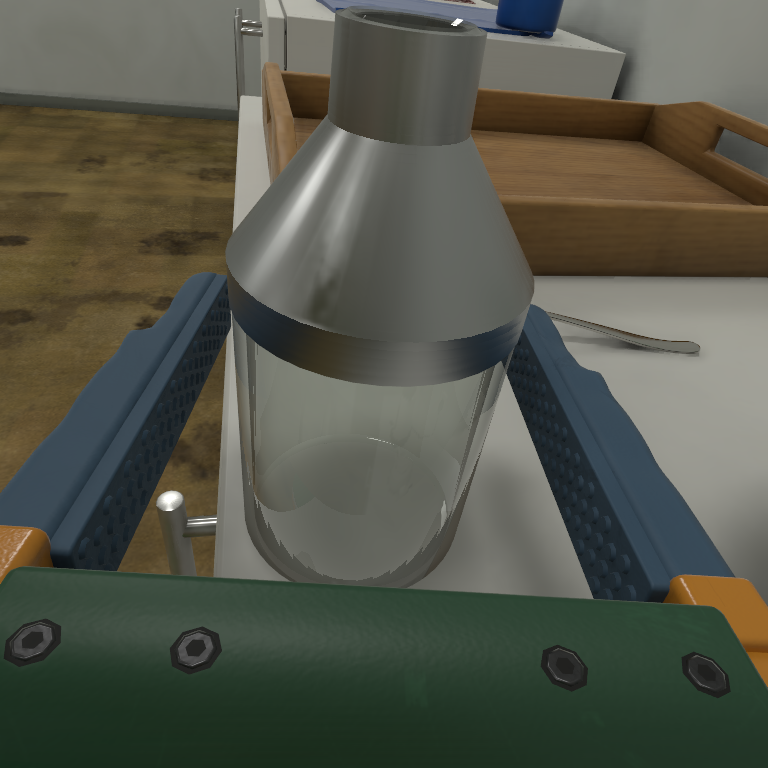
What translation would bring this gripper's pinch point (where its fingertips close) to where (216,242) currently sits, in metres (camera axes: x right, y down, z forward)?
(-0.566, -0.461, 1.743)

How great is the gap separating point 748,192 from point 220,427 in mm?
1040

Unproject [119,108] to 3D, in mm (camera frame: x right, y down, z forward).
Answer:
(-1374, -1431, 2914)

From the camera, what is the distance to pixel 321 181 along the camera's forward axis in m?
0.10

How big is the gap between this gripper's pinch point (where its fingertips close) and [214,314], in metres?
0.05

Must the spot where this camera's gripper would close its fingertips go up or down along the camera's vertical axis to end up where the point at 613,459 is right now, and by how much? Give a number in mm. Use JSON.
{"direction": "down", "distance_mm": 35}

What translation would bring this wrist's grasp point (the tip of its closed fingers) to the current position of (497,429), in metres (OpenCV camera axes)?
(0.049, 0.039, 0.055)

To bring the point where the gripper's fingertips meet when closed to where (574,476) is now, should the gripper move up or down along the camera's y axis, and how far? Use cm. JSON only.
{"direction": "down", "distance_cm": 3.9}

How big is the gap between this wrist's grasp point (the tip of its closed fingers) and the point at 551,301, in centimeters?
17.5

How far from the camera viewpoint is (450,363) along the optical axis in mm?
107

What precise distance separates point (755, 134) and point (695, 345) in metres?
0.29

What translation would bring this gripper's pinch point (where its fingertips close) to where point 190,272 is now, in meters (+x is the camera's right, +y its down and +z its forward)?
(-0.594, -0.324, 1.567)

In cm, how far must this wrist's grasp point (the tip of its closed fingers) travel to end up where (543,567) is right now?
9.5

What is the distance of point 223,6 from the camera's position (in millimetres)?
2732

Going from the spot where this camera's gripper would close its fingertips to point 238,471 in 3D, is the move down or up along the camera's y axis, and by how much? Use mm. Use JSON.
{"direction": "down", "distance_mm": 50}

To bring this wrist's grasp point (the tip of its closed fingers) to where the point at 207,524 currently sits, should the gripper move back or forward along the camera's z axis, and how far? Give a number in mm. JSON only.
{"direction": "forward", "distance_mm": 92}

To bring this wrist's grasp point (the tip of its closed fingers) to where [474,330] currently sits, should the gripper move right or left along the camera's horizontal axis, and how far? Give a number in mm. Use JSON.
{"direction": "right", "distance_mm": 21}

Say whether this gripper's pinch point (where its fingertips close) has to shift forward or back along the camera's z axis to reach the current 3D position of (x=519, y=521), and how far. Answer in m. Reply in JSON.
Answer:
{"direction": "forward", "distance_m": 0.020}

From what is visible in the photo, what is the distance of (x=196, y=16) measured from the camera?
2.74m

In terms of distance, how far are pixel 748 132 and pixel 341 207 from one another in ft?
1.67
